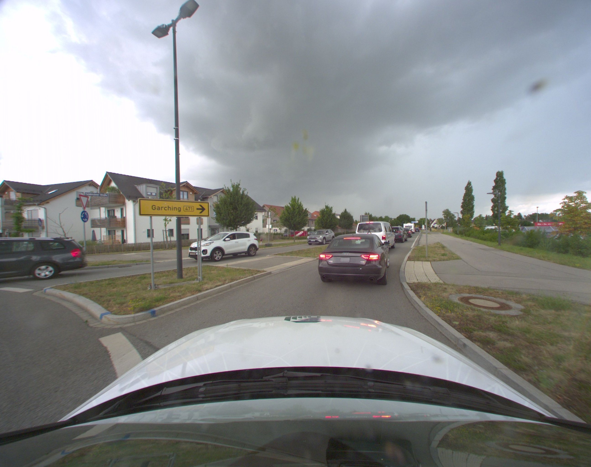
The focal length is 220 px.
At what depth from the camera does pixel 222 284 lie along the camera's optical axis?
20.5 ft

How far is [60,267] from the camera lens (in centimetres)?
822

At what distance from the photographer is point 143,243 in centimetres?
2866

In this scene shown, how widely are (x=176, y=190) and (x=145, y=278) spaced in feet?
96.0

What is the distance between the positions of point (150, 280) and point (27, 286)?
3972mm

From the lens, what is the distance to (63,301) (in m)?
5.29

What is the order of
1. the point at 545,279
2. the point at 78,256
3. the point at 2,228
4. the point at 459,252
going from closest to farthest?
the point at 545,279 → the point at 78,256 → the point at 459,252 → the point at 2,228

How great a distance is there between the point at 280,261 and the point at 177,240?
2735 centimetres

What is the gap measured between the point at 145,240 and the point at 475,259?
33.8 metres

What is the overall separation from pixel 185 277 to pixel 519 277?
32.8 ft

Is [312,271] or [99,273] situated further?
[99,273]

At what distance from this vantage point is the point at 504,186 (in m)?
62.5

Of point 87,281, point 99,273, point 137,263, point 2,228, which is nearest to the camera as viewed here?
point 87,281

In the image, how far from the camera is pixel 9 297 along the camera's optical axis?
18.9 feet

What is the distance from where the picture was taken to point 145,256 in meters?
17.3

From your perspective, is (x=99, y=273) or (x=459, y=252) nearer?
(x=99, y=273)

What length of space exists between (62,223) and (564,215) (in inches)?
2199

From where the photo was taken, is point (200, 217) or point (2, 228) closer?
point (200, 217)

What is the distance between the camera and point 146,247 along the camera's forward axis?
2547 centimetres

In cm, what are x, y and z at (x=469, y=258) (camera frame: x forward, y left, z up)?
(973, -746, -115)

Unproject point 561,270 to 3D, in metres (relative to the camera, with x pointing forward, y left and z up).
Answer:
(7.23, -8.54, -1.23)

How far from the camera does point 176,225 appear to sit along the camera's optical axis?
107 ft

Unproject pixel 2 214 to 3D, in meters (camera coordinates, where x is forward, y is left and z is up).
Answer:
(29.17, 39.15, 2.29)
